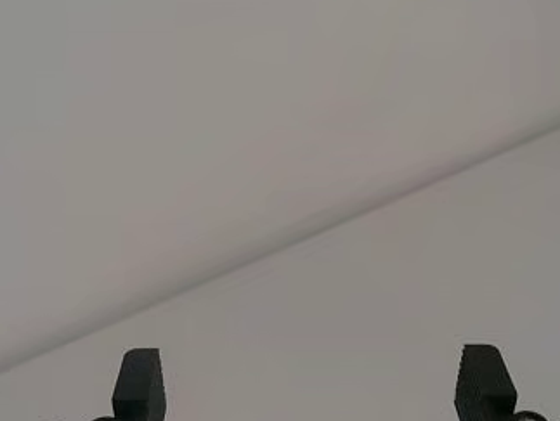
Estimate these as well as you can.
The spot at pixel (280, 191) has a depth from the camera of 42 cm.
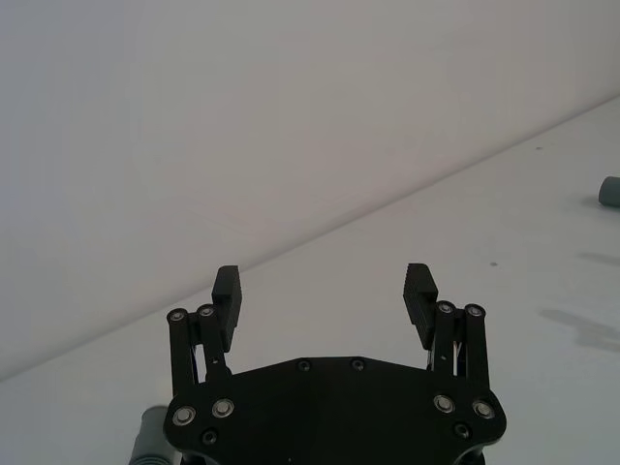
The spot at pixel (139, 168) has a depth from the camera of 34 cm.
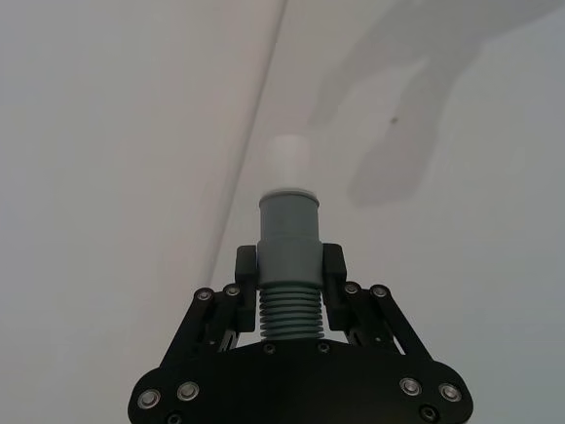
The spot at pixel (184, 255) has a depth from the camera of 36 cm.
